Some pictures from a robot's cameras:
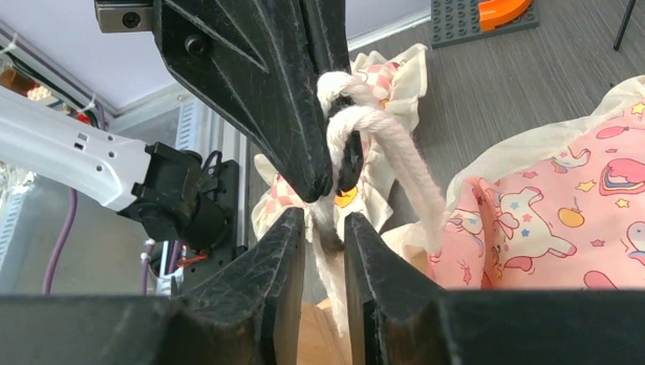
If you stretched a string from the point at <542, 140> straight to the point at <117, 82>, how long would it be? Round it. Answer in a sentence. distance from the point at <542, 140> to the point at <117, 82> is roughly 68cm
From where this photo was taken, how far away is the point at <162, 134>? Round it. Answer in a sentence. As far as I can tell, the point at <162, 134> is 73cm from the camera.
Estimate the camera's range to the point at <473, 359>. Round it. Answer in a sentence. As far as I can tell, the point at <473, 359> is 3cm from the camera.
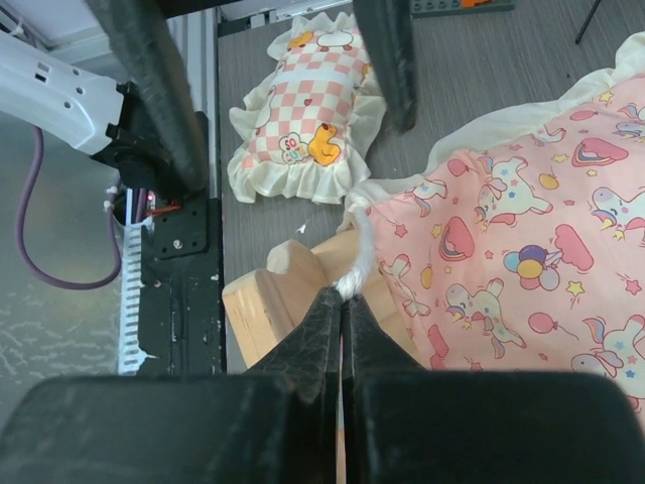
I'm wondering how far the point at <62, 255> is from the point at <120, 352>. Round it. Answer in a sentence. A straight line from the point at <120, 352> to the point at <62, 255> would be 16cm long.
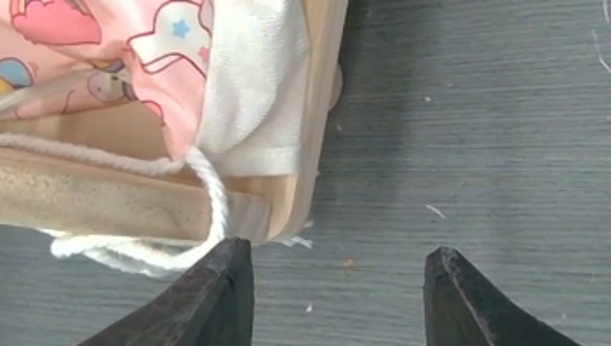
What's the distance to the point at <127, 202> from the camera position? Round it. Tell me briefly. The point at <127, 202> appears at a camera distance of 20cm.
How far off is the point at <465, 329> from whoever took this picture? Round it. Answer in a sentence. The estimated depth of the point at <465, 329> from the camera is 10cm.
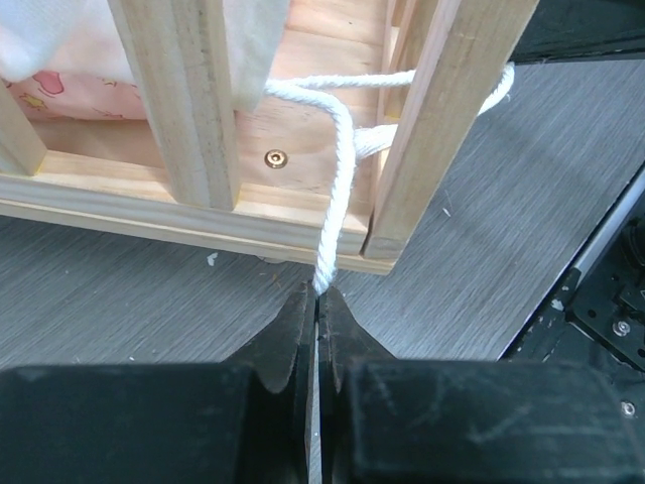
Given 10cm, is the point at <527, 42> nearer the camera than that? No
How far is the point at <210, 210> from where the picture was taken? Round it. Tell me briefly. From the lens, the point at <210, 210> is about 18cm away.
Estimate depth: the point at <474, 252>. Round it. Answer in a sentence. The distance from the camera to the point at <474, 252> is 33cm.
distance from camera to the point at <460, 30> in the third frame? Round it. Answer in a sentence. The estimated depth of the point at <460, 30> in the third frame from the camera is 33cm.
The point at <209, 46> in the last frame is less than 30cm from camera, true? Yes
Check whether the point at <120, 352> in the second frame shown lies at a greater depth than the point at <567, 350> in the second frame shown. Yes
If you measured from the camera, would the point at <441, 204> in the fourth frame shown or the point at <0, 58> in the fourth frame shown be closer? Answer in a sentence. Weighing the point at <441, 204> in the fourth frame shown against the point at <0, 58> in the fourth frame shown for camera distance, the nearer is the point at <0, 58> in the fourth frame shown.
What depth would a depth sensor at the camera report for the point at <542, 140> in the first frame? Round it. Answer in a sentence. The point at <542, 140> in the first frame has a depth from the camera of 33cm.
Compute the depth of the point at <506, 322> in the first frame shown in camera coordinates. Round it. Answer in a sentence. Seen from the camera, the point at <506, 322> in the first frame shown lies at a depth of 3cm.
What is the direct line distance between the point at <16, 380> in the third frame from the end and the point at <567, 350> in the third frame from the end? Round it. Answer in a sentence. In the real scene, the point at <16, 380> in the third frame from the end and the point at <567, 350> in the third frame from the end are separated by 60cm, point to point.
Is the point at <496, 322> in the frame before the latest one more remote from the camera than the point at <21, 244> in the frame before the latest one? No
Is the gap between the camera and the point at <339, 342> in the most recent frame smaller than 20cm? Yes
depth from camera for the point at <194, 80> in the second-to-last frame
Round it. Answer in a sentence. The depth of the point at <194, 80> in the second-to-last frame is 22cm.
